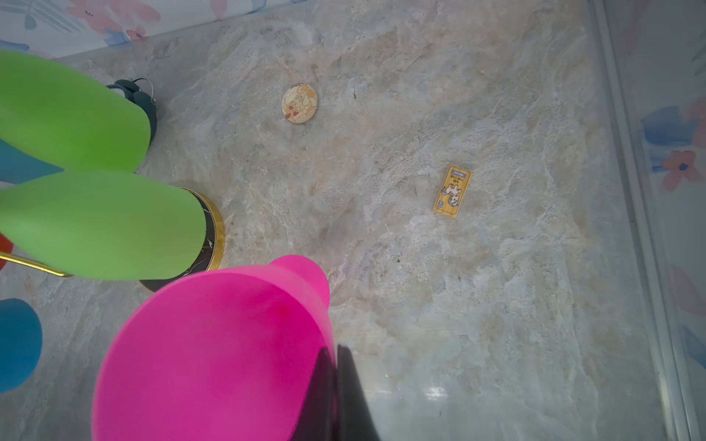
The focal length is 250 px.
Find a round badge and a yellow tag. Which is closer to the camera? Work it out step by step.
Round badge: at (300, 103), depth ≈ 37.5 cm
Yellow tag: at (452, 191), depth ≈ 31.7 cm
Depths: 31.7 < 37.5
Closer: yellow tag
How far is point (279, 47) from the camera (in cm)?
40.0
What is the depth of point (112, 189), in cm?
16.6
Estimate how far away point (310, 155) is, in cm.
37.2
